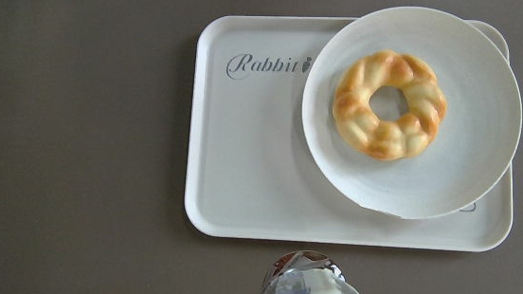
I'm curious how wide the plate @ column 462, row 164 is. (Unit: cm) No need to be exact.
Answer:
Around 20 centimeters, I'd say.
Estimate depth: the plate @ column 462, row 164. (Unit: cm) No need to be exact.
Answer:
About 42 centimeters from the camera.
